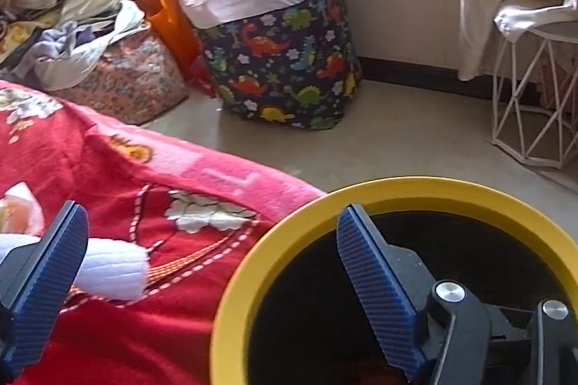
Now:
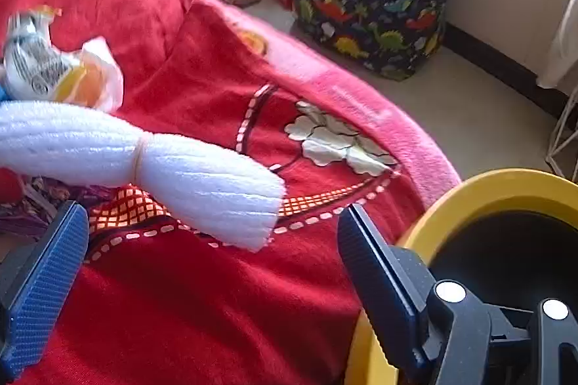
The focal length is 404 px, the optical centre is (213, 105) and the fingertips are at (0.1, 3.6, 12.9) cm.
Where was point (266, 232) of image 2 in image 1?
[139, 286]
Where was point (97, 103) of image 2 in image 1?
[28, 229]
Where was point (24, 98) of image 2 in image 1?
out of view
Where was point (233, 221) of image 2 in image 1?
[110, 283]
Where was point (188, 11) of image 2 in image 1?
[85, 143]
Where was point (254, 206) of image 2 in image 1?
[124, 270]
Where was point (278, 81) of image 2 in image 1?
[155, 179]
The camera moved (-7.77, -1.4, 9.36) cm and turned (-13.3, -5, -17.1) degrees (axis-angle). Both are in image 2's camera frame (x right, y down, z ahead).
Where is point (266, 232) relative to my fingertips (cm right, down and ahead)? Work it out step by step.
Same point in image 1: (139, 286)
Lens distortion: too large to triangulate
Depth by eye ≈ 17.8 cm
Right of the camera ≈ 2.4 cm
Down from the camera ≈ 5.8 cm
From the fingertips = (right, down, depth) - fingertips = (2.4, 5.8, 17.8) - (0.1, 3.6, 12.9) = (2.3, 2.2, 4.9) cm
Would the fingertips close on that exact spot? no
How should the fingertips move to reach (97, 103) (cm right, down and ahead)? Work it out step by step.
Same point in image 1: (28, 229)
Lens distortion: too large to triangulate
Depth by eye ≈ 25.2 cm
Right of the camera ≈ -7.5 cm
Down from the camera ≈ -0.2 cm
From the fingertips = (right, down, depth) - fingertips = (-7.5, -0.2, 25.2) - (0.1, 3.6, 12.9) = (-7.6, -3.8, 12.3) cm
Would the fingertips close on that exact spot? no
